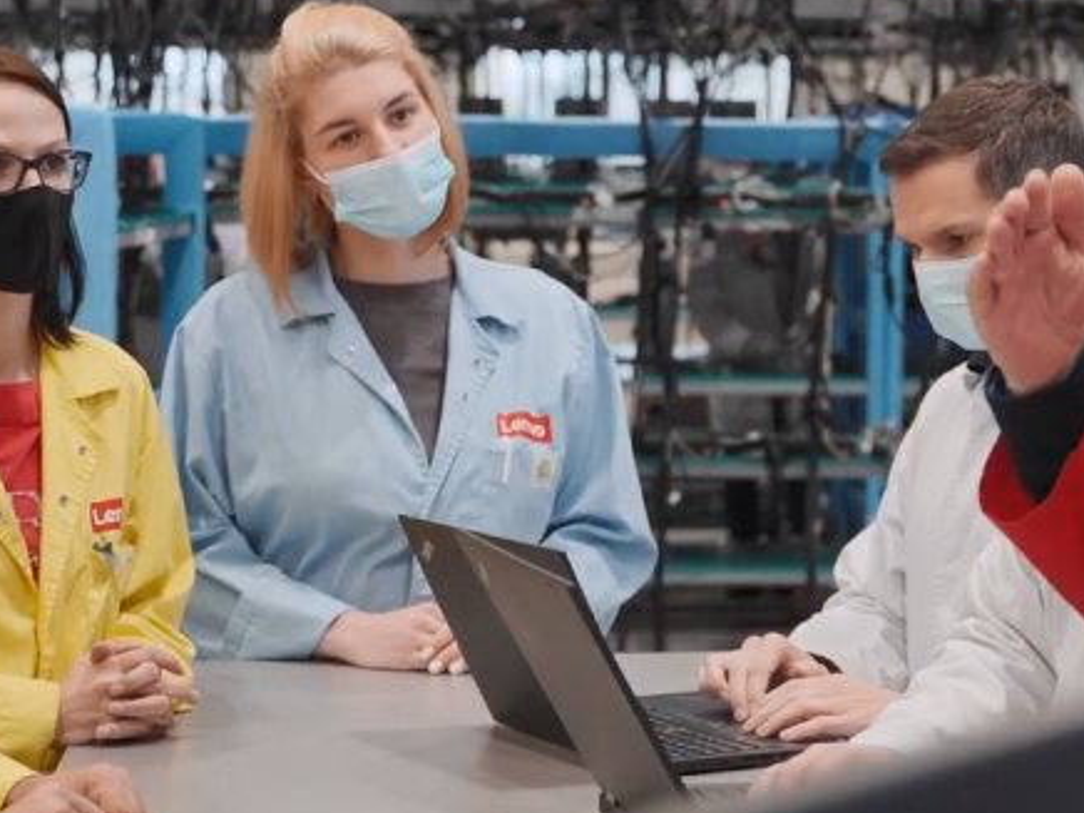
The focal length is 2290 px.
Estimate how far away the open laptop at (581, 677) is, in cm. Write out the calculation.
Opposite edges: (402, 517), (719, 773)
Real size ≈ 37.2 cm
Apparent size = √((719 − 402)² + (773 − 517)²) = 407 px
Distance = focal length × real size / apparent size = 2290 × 37.2 / 407 = 209.3 cm
